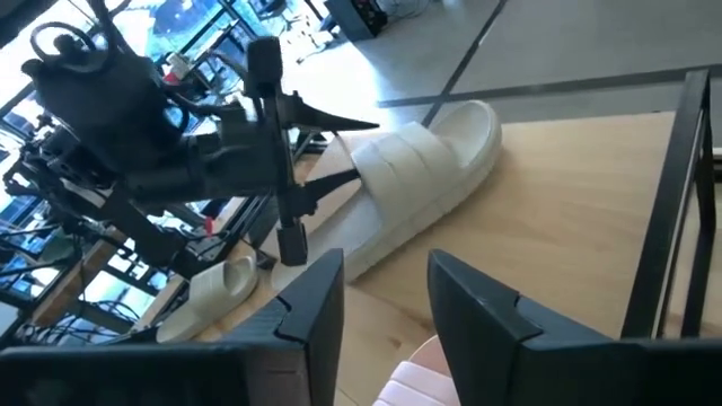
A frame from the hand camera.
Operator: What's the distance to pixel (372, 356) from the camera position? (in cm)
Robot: Roughly 45.6 centimetres from the viewpoint.
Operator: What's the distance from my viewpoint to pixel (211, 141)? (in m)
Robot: It's 0.293 metres away.
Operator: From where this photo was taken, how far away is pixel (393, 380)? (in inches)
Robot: Estimated at 14.5 inches.
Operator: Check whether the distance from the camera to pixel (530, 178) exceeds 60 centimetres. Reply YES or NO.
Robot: NO.
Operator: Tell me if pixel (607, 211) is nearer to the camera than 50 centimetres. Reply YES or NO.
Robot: YES.
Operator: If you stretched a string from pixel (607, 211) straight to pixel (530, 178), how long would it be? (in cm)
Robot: About 6.4 centimetres apart.
